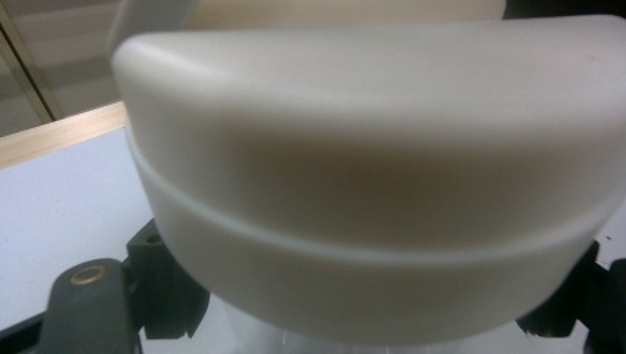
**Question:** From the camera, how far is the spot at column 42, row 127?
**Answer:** 29.1 cm

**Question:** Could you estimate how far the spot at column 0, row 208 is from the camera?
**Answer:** 17.7 cm

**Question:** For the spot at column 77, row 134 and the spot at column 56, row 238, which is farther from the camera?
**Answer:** the spot at column 77, row 134

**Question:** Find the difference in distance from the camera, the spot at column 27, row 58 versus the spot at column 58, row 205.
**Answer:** 84.1 cm

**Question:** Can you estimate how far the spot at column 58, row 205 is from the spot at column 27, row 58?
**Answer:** 120.9 cm

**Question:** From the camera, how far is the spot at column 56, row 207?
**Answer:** 17.9 cm

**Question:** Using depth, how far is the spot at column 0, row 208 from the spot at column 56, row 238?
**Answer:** 4.8 cm

